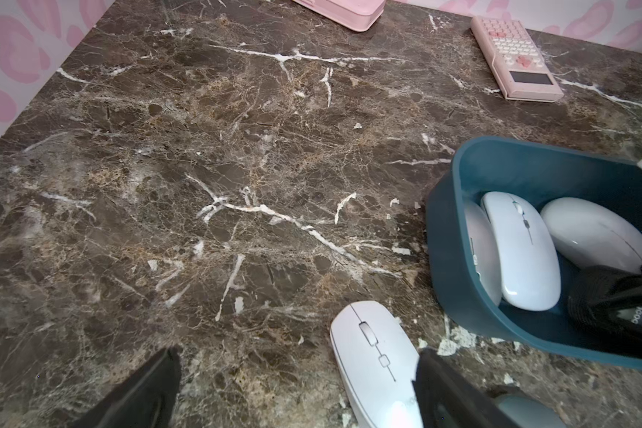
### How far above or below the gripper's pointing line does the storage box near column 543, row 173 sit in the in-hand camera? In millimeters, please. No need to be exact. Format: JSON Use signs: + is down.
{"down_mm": -18}

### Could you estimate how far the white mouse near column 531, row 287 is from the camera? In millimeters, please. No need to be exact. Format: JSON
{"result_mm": 207}

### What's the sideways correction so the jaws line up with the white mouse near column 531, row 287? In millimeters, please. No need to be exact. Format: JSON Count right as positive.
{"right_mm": 198}

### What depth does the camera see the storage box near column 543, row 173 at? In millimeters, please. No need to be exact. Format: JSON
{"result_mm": 242}

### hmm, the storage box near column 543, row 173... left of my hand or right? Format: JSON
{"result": "right"}

